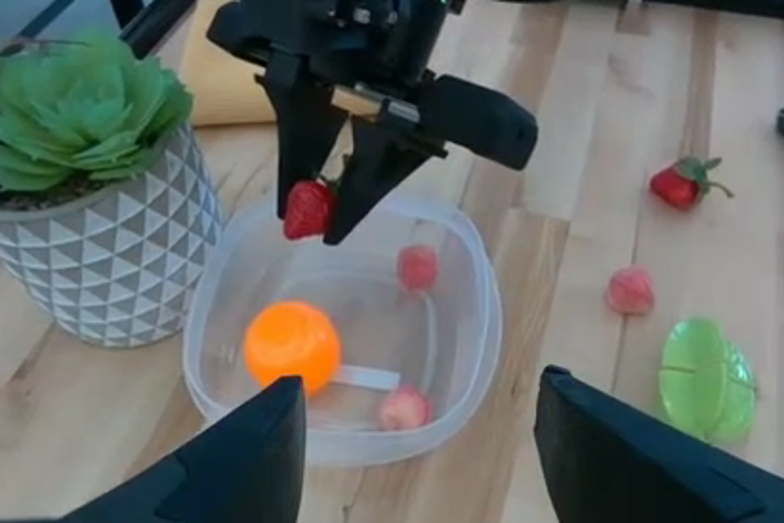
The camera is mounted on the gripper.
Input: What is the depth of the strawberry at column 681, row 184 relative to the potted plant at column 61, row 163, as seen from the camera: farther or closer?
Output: Farther
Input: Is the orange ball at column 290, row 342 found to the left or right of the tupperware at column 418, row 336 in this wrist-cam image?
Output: Left
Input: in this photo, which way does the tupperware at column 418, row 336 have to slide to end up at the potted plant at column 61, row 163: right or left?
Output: Left
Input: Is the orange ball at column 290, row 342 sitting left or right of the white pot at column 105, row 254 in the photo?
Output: Right
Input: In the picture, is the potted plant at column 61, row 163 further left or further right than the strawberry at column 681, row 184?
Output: Left
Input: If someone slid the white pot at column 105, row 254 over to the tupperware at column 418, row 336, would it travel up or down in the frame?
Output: Down
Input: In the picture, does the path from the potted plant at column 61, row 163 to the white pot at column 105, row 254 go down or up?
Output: Down
